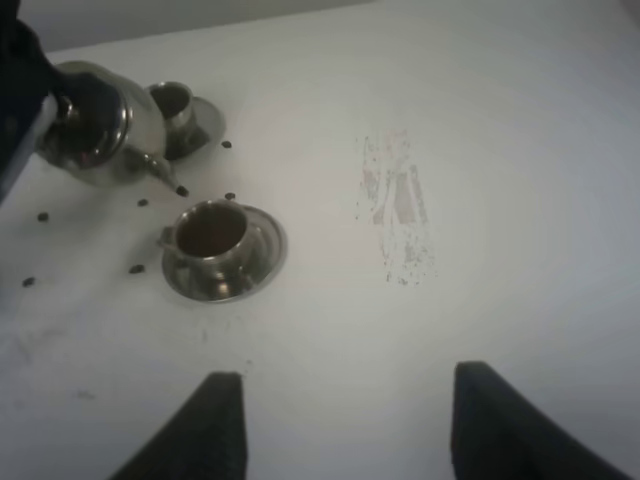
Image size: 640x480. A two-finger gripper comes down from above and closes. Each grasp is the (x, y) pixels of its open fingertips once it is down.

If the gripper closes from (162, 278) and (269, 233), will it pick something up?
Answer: Yes

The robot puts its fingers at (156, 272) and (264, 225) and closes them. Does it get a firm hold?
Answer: Yes

